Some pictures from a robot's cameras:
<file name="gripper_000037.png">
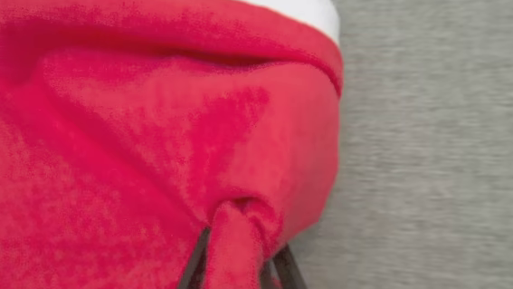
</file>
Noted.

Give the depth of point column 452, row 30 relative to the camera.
I'd say 13.2 cm.
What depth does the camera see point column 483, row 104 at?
Somewhere near 11.9 cm.
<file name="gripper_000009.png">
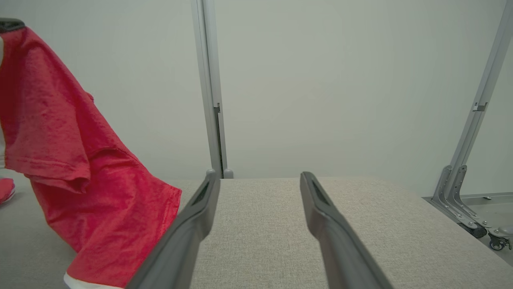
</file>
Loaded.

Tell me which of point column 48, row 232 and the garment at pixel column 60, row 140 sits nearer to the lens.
The garment at pixel column 60, row 140 sits closer.
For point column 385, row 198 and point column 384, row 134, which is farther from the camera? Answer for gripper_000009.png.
I think point column 384, row 134.
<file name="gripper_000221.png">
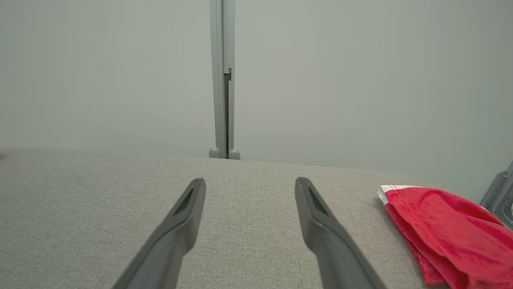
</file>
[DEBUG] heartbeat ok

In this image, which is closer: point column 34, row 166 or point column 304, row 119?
Should be point column 34, row 166.
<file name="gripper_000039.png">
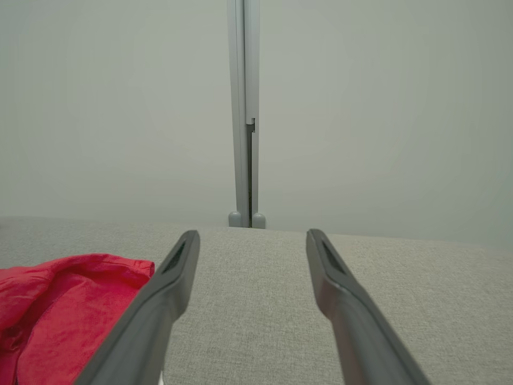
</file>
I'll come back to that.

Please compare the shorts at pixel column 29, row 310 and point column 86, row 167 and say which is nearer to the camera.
The shorts at pixel column 29, row 310, I think.
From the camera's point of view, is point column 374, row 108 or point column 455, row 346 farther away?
It would be point column 374, row 108.
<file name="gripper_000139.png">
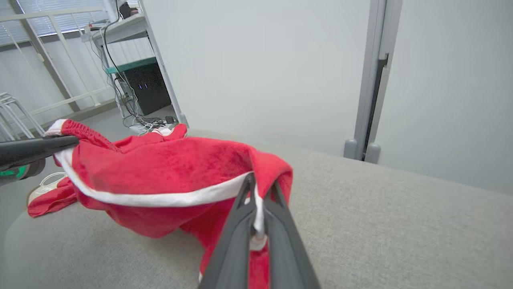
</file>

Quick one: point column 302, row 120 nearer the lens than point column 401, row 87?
No
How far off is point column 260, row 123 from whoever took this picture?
Looks like 88.2 cm.
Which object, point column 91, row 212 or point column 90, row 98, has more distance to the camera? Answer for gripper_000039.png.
Point column 91, row 212 is more distant.
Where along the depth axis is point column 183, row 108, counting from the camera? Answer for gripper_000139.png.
Roughly 119.1 cm from the viewpoint.
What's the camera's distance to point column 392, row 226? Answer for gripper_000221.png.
Its depth is about 28.3 cm.
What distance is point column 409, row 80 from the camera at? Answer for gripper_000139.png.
Roughly 49.6 cm.
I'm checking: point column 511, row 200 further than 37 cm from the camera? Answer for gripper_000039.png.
Yes
